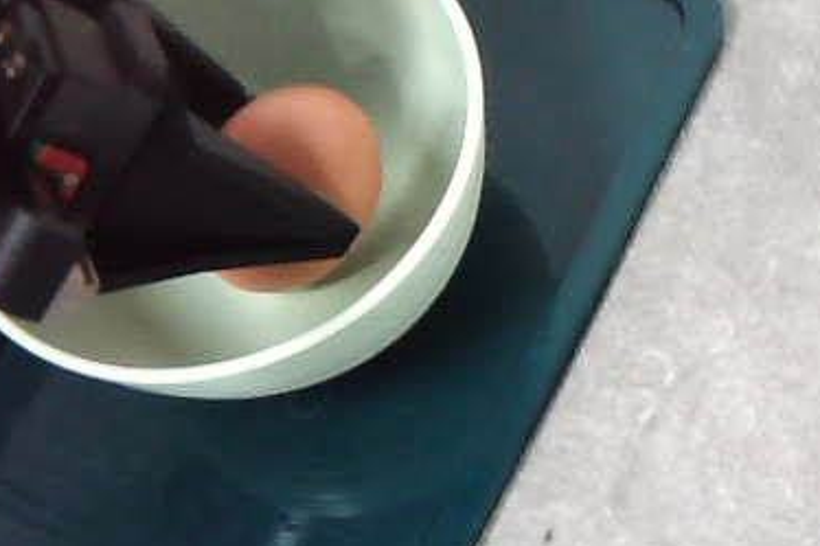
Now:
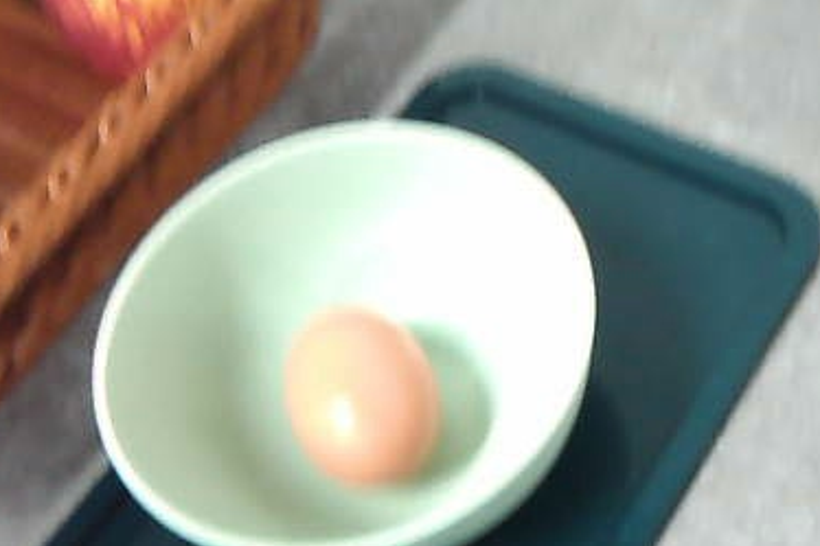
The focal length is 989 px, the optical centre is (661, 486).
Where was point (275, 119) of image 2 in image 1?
out of view
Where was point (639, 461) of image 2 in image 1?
[545, 277]
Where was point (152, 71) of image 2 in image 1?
out of view
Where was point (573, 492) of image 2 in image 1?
[478, 315]
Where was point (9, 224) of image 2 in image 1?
out of view
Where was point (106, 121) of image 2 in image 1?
out of view
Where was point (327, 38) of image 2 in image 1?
out of view
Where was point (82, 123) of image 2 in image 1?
out of view
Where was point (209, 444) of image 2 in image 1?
hidden
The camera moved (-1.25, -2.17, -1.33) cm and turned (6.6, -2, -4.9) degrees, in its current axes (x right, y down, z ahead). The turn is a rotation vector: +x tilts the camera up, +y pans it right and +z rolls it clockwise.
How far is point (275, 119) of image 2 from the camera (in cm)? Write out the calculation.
Match in image 1: out of view, so can't triangulate
Depth by eye ~ 37.4 cm
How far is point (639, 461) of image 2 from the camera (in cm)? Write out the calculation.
Match in image 1: (545, 277)
Lens distortion: small
With the camera's turn undone = (545, 277) rotated by (-6.6, 2, 4.9) degrees = (595, 387)
Parallax in y = 387 - 461 = -74 px
Pixels from centre = 387 - 486 = -99 px
Depth = (focal length * move down - pixels from centre * move ahead) / parallax = (989 * (-2.17) - (-99) * (-1.33)) / (-74) = (-2146.13 - 131.67) / (-74) = -2277.8 / (-74) = 30.8 cm
